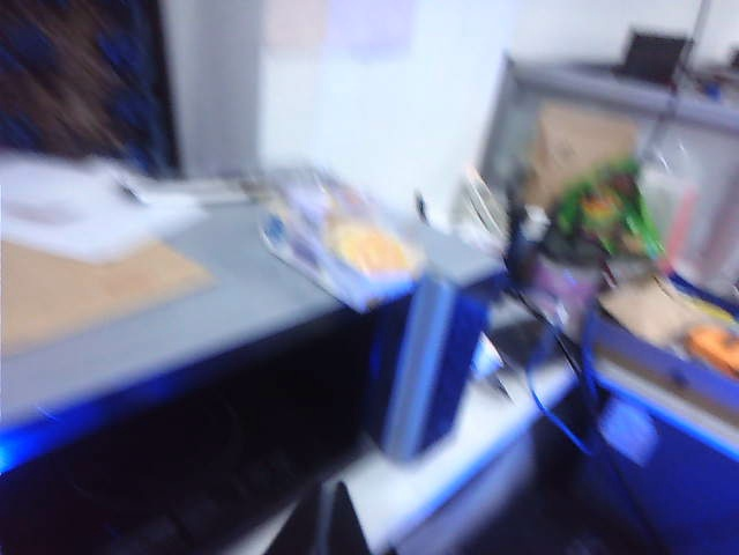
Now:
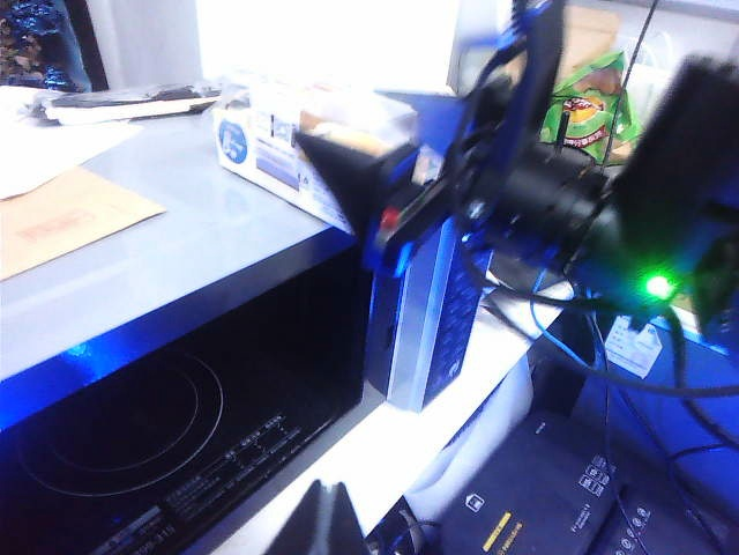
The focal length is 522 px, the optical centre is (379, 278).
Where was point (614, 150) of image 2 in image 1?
[627, 243]
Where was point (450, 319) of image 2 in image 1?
[445, 389]
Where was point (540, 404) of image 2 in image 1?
[543, 484]
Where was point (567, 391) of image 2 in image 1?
[567, 472]
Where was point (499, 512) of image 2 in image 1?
out of view
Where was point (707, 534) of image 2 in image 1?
out of view
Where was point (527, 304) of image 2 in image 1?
[527, 382]
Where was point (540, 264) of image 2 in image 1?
moved
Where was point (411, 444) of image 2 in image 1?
[402, 501]
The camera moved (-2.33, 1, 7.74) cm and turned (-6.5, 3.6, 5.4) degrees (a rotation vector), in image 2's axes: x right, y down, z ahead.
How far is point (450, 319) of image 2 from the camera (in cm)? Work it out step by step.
In image 1: (445, 389)
Lens distortion: small
Without the rotation = (445, 389) rotated by (6.5, -3.6, -5.4) degrees = (418, 323)
Shift in x = 418 - 450 = -32 px
Pixels from centre = 418 - 379 = 39 px
Depth = (focal length * move right - pixels from centre * move ahead) / shift = (522 * (-2.33) - 39 * 7.74) / (-32) = (-1216.26 - 301.86) / (-32) = -1518.12 / (-32) = 47.4 cm
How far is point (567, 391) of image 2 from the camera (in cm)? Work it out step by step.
In image 1: (567, 472)
Lens distortion: small
Without the rotation = (567, 472) rotated by (6.5, -3.6, -5.4) degrees = (539, 388)
Shift in x = 539 - 567 = -28 px
Pixels from centre = 539 - 379 = 160 px
Depth = (focal length * move right - pixels from centre * move ahead) / shift = (522 * (-2.33) - 160 * 7.74) / (-28) = (-1216.26 - 1238.4) / (-28) = -2454.66 / (-28) = 87.7 cm
